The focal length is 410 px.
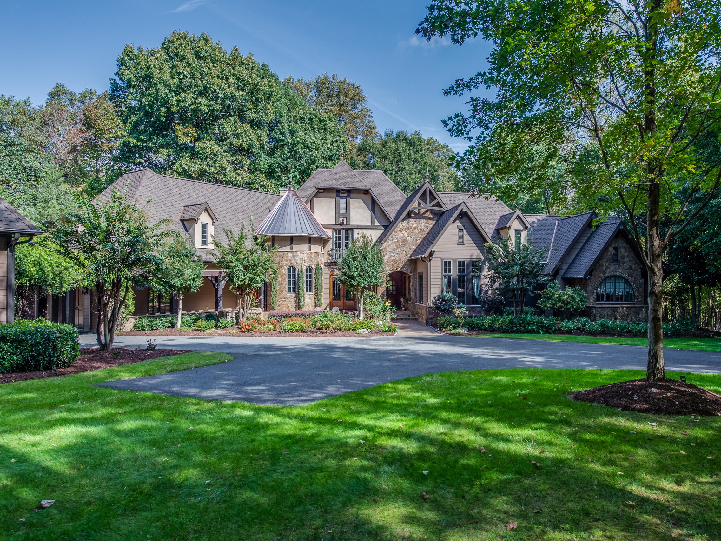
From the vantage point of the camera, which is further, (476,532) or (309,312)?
(309,312)

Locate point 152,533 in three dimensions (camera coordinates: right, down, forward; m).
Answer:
(-1.65, 2.08, 3.26)

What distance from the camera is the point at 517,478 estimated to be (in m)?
4.17

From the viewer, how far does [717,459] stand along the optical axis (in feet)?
14.8

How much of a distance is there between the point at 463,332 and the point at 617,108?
41.7 ft

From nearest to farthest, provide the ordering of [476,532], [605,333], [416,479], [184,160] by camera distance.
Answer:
[476,532] → [416,479] → [605,333] → [184,160]

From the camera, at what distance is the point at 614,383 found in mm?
7238

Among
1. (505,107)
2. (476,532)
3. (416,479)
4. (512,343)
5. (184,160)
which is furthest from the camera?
(184,160)

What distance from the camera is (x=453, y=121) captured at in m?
8.47

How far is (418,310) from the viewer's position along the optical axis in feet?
81.5

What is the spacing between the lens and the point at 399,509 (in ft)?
11.9

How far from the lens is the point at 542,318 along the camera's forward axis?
19.7 meters

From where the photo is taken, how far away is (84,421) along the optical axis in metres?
5.64

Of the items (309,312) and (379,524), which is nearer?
(379,524)

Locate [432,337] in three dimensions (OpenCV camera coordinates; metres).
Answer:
(2.98, 2.80, 17.08)

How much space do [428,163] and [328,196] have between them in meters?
20.1

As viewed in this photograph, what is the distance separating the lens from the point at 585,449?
480 centimetres

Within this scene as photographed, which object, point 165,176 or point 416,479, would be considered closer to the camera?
point 416,479

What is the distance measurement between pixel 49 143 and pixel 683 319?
1830 inches

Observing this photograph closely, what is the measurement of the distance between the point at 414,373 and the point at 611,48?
7.08m

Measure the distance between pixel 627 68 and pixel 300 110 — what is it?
33.6m

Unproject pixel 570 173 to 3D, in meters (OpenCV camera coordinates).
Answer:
(3.89, -1.79, 7.63)

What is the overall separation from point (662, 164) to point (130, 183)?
88.2 ft
